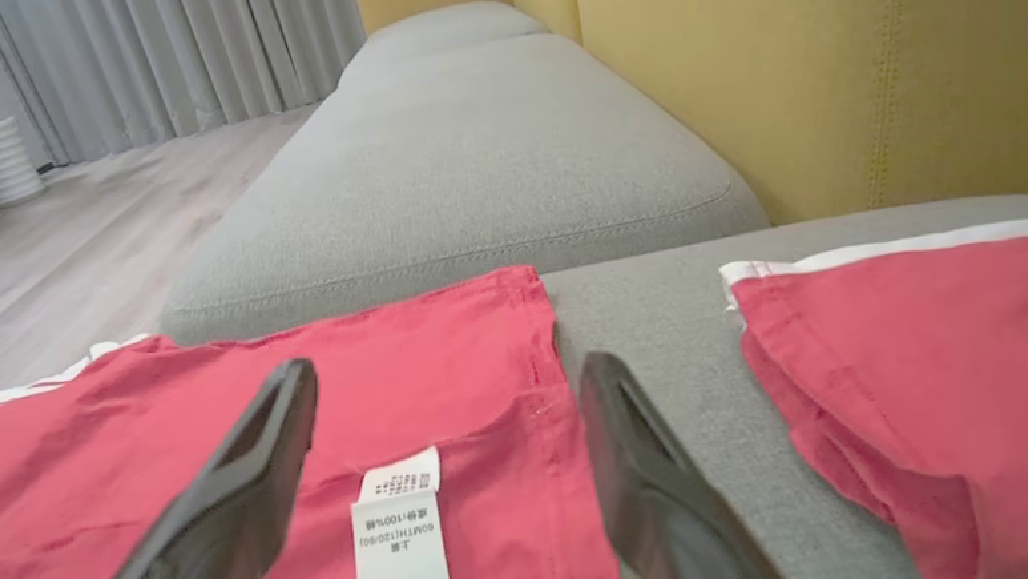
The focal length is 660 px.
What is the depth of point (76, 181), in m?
3.154
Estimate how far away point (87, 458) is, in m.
0.295
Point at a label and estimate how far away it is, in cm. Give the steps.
Position in the image: (399, 538)
Opposite edges: (354, 541), (440, 532)
Size in the image = √((440 − 354)² + (541 − 532)²) = 86 px
Physical size ≈ 2.6 cm
Depth = focal length × physical size ÷ size in the image = 660 × 2.6 ÷ 86 = 20.0 cm
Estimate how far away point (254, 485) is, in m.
0.085
